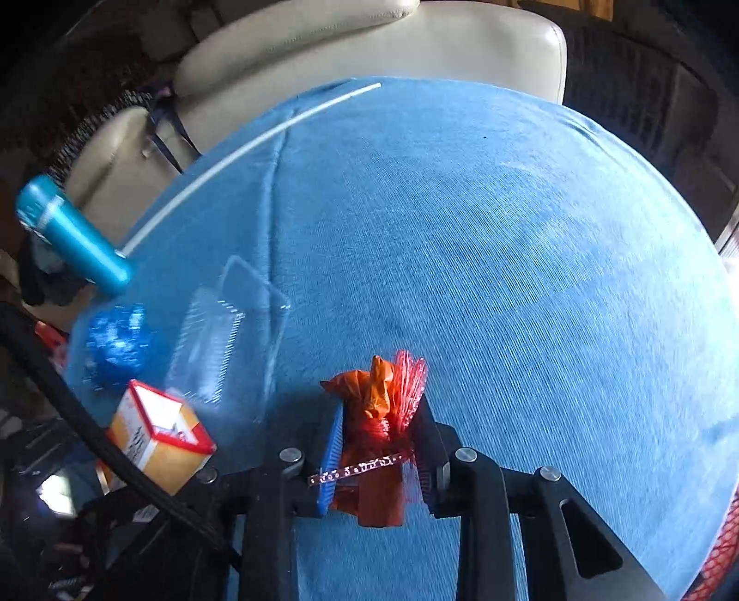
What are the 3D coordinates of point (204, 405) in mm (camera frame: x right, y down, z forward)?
(-118, 55, 167)

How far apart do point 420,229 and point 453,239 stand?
0.026 metres

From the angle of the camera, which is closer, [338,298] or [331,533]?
[331,533]

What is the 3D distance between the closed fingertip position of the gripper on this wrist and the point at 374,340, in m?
0.043

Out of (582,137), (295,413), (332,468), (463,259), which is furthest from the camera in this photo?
(582,137)

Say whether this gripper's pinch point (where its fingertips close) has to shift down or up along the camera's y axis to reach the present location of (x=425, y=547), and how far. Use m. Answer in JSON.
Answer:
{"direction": "down", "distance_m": 0.070}

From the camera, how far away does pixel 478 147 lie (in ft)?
0.755

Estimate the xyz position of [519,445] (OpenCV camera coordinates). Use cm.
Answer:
(7.1, 5.9, 11.7)

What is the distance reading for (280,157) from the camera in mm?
309

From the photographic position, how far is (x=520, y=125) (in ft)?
0.795

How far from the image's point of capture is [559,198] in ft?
0.589

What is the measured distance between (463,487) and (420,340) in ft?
0.308

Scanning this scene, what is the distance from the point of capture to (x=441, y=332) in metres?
0.154

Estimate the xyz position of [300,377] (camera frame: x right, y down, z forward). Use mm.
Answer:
(-43, 30, 161)

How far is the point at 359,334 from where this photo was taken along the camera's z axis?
0.541ft

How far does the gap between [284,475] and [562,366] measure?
141 millimetres

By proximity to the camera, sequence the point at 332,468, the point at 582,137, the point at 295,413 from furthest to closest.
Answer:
the point at 582,137
the point at 295,413
the point at 332,468

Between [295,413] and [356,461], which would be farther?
[295,413]

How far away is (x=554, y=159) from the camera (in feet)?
0.671

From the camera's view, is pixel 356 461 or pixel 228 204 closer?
pixel 356 461

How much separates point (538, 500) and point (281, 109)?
646 millimetres

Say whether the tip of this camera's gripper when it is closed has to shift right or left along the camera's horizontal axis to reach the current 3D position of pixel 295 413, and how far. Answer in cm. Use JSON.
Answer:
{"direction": "left", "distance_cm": 4.6}

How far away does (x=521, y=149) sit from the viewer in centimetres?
21.9

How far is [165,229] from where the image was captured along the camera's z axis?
12.49 inches

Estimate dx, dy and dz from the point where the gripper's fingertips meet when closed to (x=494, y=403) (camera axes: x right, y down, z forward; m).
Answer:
(0.059, 0.002, 0.001)

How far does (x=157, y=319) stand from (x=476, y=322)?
0.285m
